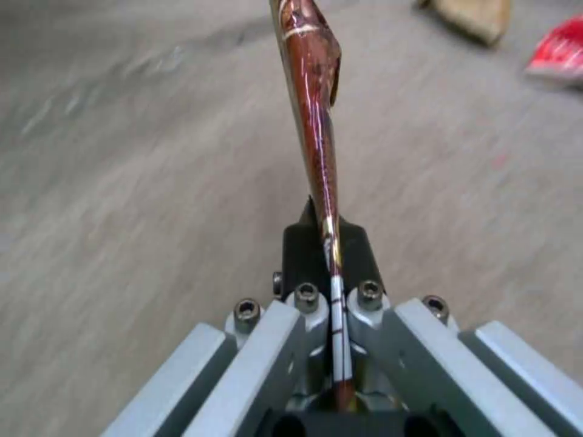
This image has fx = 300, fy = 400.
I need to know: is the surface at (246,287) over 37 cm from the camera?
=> Nope.
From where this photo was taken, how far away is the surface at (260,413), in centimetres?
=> 6.3
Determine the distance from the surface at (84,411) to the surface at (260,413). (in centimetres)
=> 9.8
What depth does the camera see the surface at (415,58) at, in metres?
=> 0.385
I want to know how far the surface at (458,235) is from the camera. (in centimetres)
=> 19.7
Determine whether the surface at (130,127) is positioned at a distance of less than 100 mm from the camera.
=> Nope.
